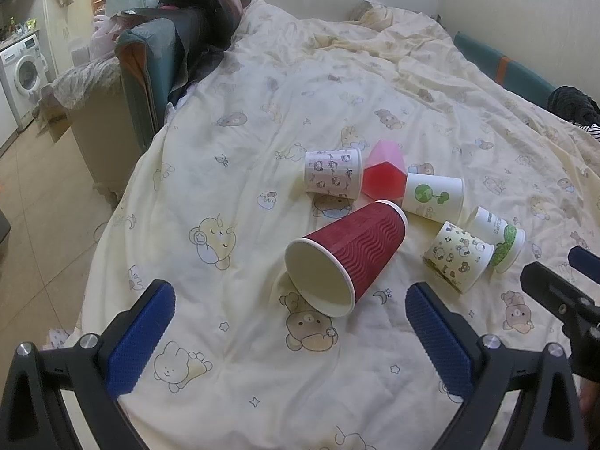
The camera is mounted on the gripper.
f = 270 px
**If you scatter-plot the objects' pixel coordinates on matplotlib's default y-up axes without inverting them, which of the ribbed red paper cup at (352, 257) or the faceted pink plastic cup at (383, 175) is plotted lower?
Options: the ribbed red paper cup | the faceted pink plastic cup**
the faceted pink plastic cup

**Suppose a laser rangefinder on the camera measures both. Which reflection returns sooner, the faceted pink plastic cup at (383, 175) or the ribbed red paper cup at (352, 257)?
Options: the faceted pink plastic cup | the ribbed red paper cup**
the ribbed red paper cup

**If the photo were read like a map with north at the top, which of the faceted pink plastic cup at (383, 175) or the ribbed red paper cup at (352, 257) would be further south?
Options: the ribbed red paper cup | the faceted pink plastic cup**
the ribbed red paper cup

